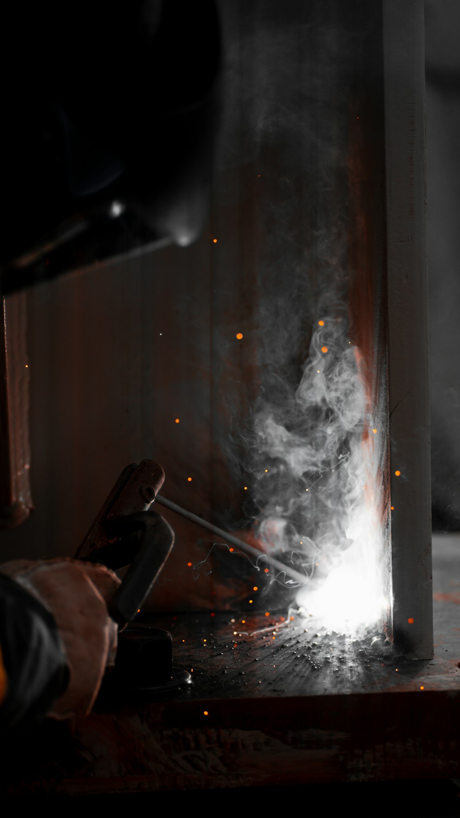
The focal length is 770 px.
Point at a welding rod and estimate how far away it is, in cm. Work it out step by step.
Pixel: (232, 540)
Edges: (156, 497), (305, 580)
Apparent size = √((305 - 156)² + (580 - 497)²) = 171 px
Physical size ≈ 17.0 cm
Depth = focal length · physical size / apparent size = 770 · 17.0 / 171 = 76.5 cm
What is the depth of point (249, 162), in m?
0.801
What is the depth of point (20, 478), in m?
0.774
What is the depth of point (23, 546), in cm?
77.0
